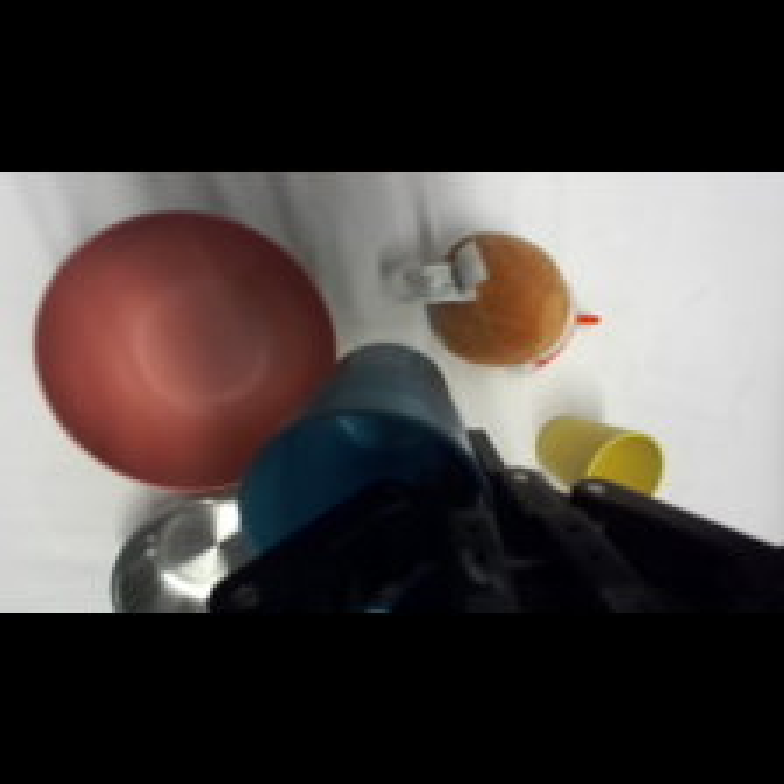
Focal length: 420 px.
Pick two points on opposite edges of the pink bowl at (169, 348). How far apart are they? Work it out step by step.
Actual size ≈ 17.4 cm
Opposite edges: (86, 451), (264, 239)
Apparent size = √((264 − 86)² + (451 − 239)²) = 277 px
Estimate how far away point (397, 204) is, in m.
0.33
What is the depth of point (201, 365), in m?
0.32
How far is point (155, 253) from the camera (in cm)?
27.5
